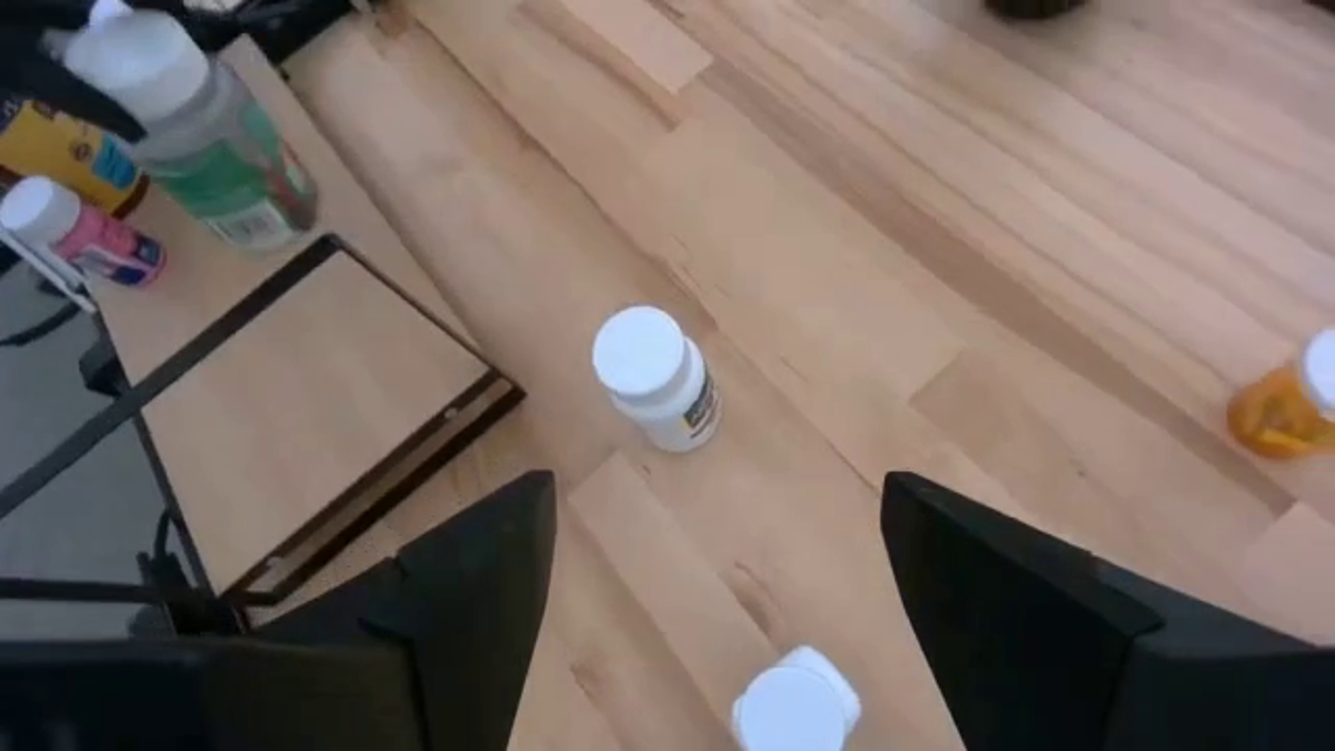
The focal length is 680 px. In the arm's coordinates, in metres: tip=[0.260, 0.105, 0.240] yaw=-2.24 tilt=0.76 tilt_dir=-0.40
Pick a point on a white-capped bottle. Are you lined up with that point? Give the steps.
White-capped bottle: at (797, 706)
Going straight down, the gripper lands at: (811, 599)
Error right in the picture ≈ -0.004 m
Error up in the picture ≈ -0.044 m
Picture right, in the arm's axes = (cos(yaw), sin(yaw)) = (cos(-2.24), sin(-2.24)) = (-0.620, -0.784)
Picture up, in the arm's axes = (-sin(yaw), cos(yaw)) = (0.784, -0.620)
Move = error right · picture right + error up · picture up = -0.004 · (-0.620, -0.784) + (-0.044) · (0.784, -0.620) = (-0.032, 0.030) m
Target = tip + move = (0.260, 0.105) + (-0.032, 0.030) = (0.228, 0.135) m
Length of the move = √((-0.032)² + 0.030²) = 0.044 m
Lined up (within 0.02 m)? 0.044 ≥ 0.02, so no
